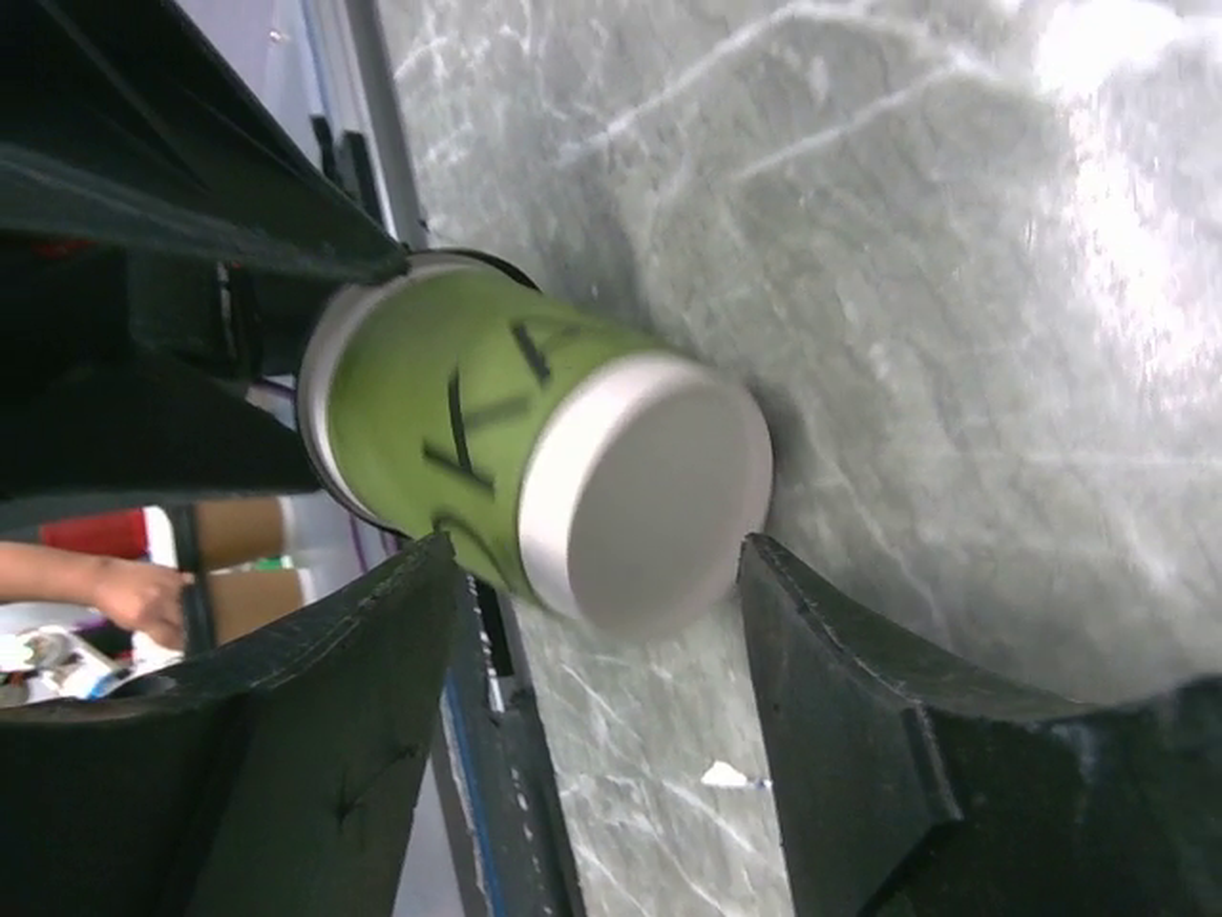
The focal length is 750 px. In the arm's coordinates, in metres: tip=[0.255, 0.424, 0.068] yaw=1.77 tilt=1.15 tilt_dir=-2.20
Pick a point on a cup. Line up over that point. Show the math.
Cup: pixel (592, 469)
Spot straight below the gripper: (598, 547)
Gap right in the image ≈ 0.007 m
Gap up in the image ≈ 0.017 m
Image right, in the arm's axes = (cos(yaw), sin(yaw)) = (cos(1.77), sin(1.77)) = (-0.198, 0.980)
Image up, in the arm's axes = (-sin(yaw), cos(yaw)) = (-0.980, -0.198)
Move = gap right × image right + gap up × image up = 0.007 × (-0.198, 0.980) + 0.017 × (-0.980, -0.198) = (-0.018, 0.003) m
New position = tip + move = (0.255, 0.424) + (-0.018, 0.003) = (0.237, 0.427) m
Length of the move = √((-0.018)² + 0.003²) = 0.018 m
Lined up already (within 0.02 m)? 0.018 < 0.02, so yes
